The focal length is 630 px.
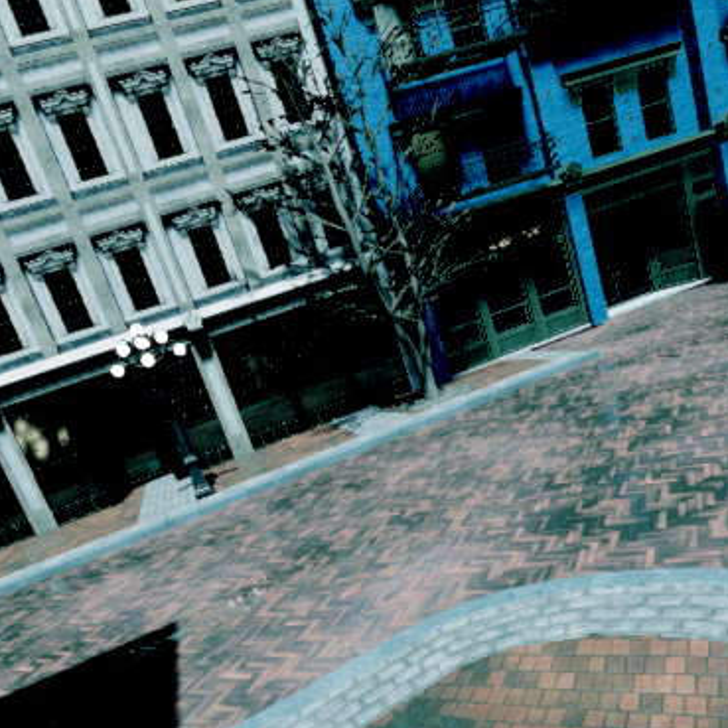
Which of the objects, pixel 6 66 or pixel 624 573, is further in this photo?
pixel 6 66

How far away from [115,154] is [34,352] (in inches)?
191

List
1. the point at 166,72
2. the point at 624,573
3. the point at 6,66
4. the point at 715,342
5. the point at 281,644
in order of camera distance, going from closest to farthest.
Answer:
1. the point at 624,573
2. the point at 281,644
3. the point at 715,342
4. the point at 6,66
5. the point at 166,72

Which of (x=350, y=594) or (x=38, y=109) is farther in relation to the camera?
(x=38, y=109)

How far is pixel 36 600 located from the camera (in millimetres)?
9984

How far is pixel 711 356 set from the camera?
1145cm

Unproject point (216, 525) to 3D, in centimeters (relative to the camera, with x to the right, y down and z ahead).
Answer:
(-265, 294, 1095)

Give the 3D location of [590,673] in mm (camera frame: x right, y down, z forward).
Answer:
(1595, 2181, 4135)

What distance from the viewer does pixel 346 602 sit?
6.41m

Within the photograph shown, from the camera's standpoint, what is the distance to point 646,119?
1895cm

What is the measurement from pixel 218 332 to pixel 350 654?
1134cm

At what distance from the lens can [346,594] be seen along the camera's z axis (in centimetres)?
659

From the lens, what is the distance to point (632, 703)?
3.72 meters

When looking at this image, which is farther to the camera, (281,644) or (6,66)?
(6,66)

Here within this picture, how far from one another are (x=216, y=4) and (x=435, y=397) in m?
10.3

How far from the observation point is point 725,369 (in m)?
10.4

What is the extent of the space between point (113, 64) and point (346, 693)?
1487 cm

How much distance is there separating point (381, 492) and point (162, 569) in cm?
365

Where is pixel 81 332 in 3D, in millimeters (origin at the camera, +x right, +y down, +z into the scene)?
(-6563, -612, 14968)

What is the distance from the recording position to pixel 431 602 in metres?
5.85

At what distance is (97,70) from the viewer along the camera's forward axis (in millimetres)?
15067

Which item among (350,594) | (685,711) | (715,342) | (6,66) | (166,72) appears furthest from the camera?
(166,72)

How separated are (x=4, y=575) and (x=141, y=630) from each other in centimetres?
629
